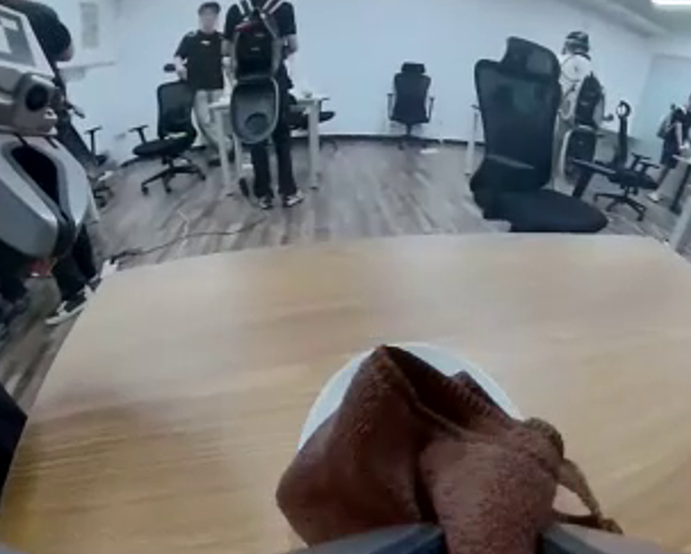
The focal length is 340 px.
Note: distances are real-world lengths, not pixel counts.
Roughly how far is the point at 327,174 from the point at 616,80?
4767 mm

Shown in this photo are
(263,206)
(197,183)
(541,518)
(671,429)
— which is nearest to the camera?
(541,518)

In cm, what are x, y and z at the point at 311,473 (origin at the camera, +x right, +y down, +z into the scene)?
(-1.6, 6.6, 11.2)

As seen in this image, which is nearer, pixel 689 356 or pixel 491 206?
pixel 689 356

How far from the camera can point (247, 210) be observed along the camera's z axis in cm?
307.7

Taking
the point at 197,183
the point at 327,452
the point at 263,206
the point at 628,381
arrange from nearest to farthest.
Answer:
the point at 327,452 < the point at 628,381 < the point at 263,206 < the point at 197,183

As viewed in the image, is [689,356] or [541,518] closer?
[541,518]

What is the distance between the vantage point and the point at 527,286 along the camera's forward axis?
315 mm

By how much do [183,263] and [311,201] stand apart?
284.0cm

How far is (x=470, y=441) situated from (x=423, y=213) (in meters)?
2.91

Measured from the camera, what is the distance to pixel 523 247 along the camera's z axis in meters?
0.40

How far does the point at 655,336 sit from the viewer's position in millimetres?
232

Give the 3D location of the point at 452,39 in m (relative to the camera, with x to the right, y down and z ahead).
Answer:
(1.211, -3.430, 4.515)

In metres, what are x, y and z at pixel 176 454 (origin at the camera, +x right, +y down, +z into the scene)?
(-0.108, 0.098, 0.198)

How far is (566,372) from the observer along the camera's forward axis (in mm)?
209

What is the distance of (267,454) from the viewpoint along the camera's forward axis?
18.8 cm

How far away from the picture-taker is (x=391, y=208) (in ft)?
9.79

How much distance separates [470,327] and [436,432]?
7.39 inches

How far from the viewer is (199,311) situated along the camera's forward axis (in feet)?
1.06

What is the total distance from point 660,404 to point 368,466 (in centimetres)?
23.2

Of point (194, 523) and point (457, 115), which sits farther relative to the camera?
point (457, 115)

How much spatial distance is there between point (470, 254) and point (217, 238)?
2523 mm

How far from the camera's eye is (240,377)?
0.24 m
